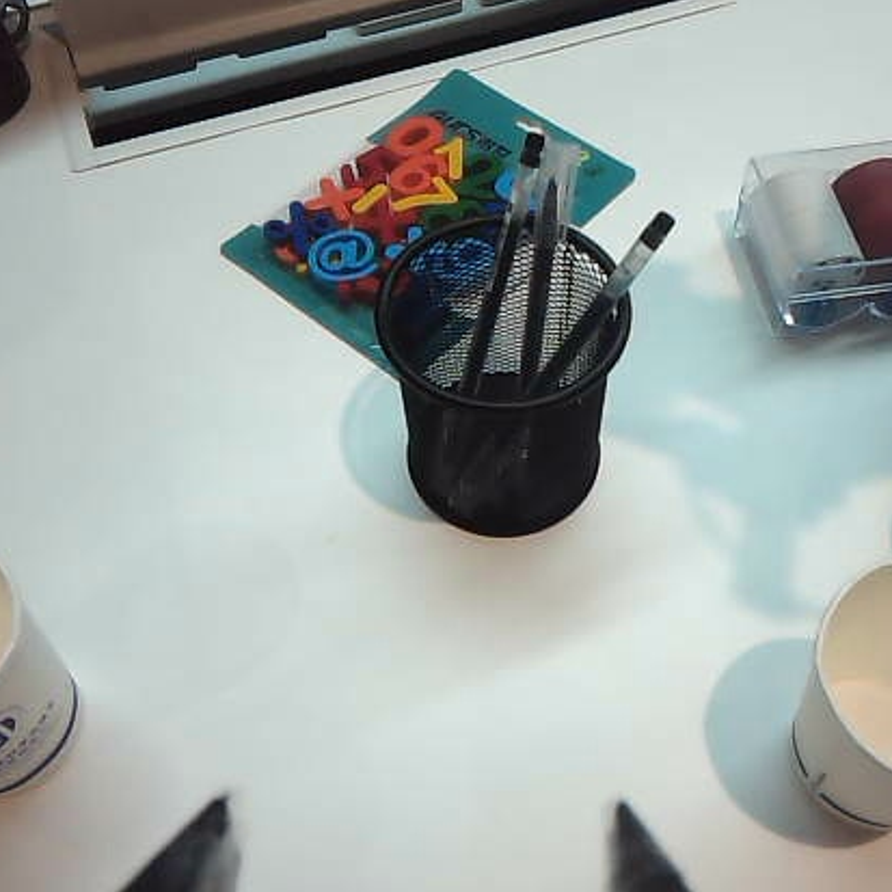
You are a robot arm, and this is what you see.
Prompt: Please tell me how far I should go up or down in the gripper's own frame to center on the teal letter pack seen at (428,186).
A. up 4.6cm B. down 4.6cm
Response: B

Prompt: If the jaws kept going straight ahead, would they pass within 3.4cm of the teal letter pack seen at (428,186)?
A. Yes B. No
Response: B

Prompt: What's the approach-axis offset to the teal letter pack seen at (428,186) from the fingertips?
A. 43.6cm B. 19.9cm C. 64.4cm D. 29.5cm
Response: A

